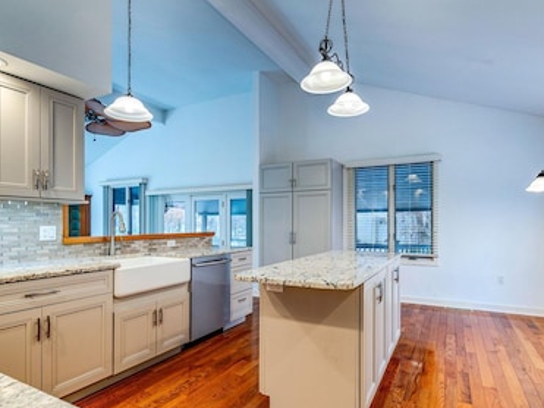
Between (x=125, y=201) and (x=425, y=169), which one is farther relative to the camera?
(x=125, y=201)

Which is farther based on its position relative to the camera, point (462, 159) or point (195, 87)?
point (195, 87)

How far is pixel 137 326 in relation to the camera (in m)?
2.64

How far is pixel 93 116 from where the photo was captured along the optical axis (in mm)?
3909

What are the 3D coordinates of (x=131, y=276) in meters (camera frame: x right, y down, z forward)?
(-1.01, 0.53, 2.55)

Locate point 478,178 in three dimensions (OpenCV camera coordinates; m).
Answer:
(2.66, -0.33, 4.43)

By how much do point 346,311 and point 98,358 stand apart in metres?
1.70

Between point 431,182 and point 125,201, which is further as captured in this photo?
point 125,201

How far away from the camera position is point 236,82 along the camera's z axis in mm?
5689

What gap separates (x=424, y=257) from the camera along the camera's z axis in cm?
477

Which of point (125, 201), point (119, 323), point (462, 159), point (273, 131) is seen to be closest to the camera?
point (119, 323)

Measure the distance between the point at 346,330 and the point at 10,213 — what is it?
2364 mm

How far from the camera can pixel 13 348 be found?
6.48 feet

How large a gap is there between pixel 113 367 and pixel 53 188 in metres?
1.32

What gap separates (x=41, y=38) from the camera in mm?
2176

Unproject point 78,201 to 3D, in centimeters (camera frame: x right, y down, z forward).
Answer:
(-146, -1, 270)

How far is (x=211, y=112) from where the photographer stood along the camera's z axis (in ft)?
20.8

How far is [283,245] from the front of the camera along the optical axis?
198 inches

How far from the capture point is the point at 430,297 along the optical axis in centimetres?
468

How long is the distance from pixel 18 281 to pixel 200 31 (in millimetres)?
3306

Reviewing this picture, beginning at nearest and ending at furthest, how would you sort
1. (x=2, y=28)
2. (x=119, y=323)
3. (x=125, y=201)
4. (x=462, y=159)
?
(x=2, y=28)
(x=119, y=323)
(x=462, y=159)
(x=125, y=201)

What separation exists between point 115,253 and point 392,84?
12.8 ft

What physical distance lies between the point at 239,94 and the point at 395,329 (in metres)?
4.62
